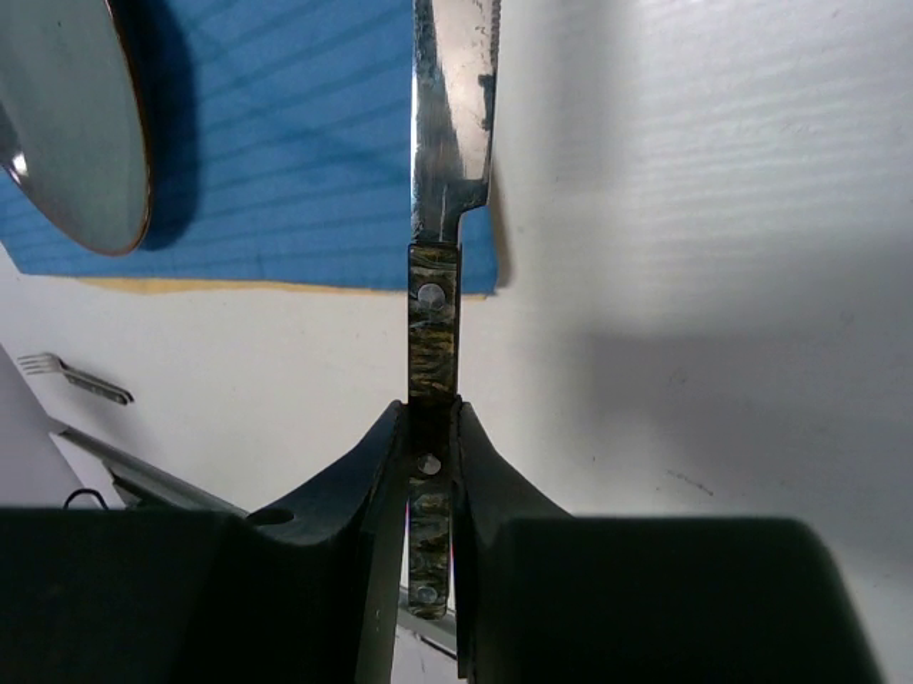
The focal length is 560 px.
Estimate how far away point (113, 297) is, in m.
0.404
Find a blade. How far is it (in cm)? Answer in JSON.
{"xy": [454, 67], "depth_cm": 10.6}
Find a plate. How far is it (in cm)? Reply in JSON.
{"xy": [74, 138], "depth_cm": 29.8}
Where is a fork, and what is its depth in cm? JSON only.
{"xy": [33, 364], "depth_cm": 66.3}
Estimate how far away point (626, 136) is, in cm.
14.2
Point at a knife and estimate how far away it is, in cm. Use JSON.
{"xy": [454, 39], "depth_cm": 10.4}
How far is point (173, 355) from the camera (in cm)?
39.4
